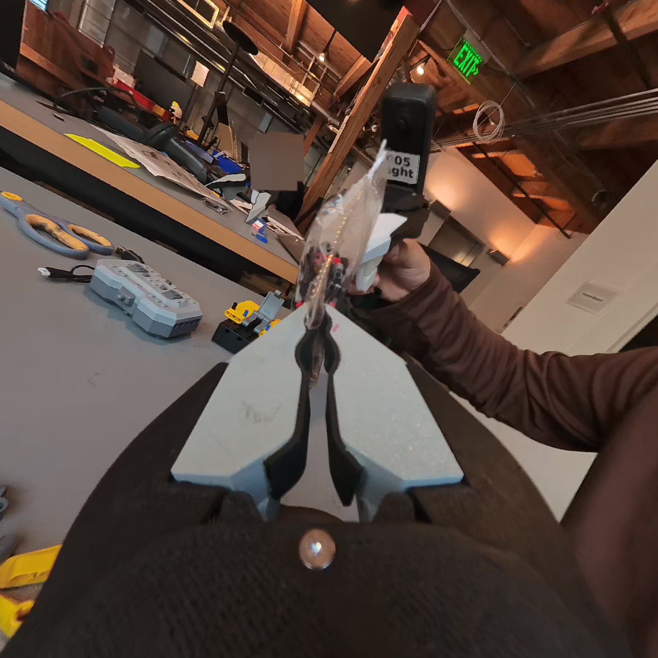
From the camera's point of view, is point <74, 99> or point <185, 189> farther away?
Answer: point <74, 99>
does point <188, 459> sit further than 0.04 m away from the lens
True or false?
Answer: True.
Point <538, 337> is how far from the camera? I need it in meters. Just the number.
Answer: 2.746
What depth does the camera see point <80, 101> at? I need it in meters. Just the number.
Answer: 0.728
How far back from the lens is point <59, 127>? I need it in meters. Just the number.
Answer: 0.451
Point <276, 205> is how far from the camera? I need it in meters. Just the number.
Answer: 2.759
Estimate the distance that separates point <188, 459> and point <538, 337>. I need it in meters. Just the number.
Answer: 3.260
